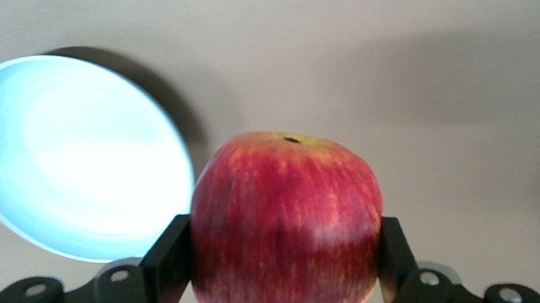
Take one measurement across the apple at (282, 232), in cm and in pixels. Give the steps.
True size: about 6.6 cm
Edges: (191, 232), (379, 232)
Apparent size = 379 - 191 = 188 px
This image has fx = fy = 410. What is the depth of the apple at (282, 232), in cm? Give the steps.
Depth = focal length * true size / apparent size = 410 * 6.6 / 188 = 14.4 cm
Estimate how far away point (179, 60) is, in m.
0.320
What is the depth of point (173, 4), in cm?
30.4
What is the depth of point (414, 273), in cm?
11.4
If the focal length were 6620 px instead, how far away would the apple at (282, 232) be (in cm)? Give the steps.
Depth = focal length * true size / apparent size = 6620 * 6.6 / 188 = 232.4 cm
